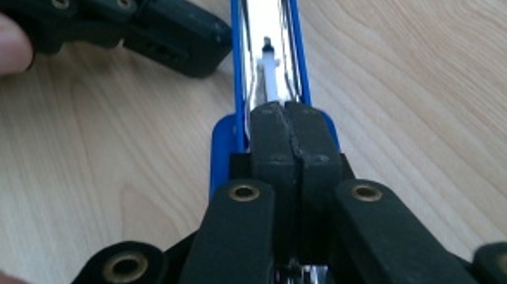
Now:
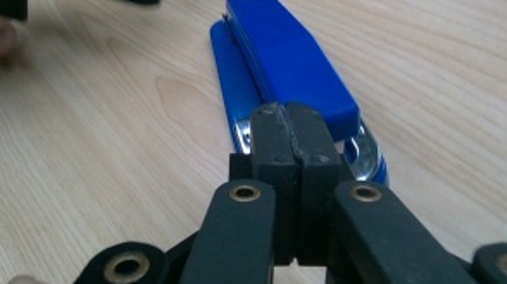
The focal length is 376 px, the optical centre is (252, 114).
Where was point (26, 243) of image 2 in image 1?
out of view
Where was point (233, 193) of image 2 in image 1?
on the gripper
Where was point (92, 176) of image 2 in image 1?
out of view
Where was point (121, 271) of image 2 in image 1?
on the gripper
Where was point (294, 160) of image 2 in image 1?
on the gripper
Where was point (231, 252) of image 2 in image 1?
on the gripper
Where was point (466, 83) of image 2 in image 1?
out of view
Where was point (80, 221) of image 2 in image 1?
out of view
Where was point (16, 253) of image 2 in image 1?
out of view
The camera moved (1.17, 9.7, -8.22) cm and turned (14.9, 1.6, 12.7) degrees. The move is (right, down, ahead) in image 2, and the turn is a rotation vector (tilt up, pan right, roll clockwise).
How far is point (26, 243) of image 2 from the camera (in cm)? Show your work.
Same point in image 1: out of view, so can't triangulate
Estimated depth ~ 16.2 cm
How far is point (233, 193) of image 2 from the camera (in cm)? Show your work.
Same point in image 1: it moves with the camera, so can't triangulate
Estimated depth ~ 7.0 cm
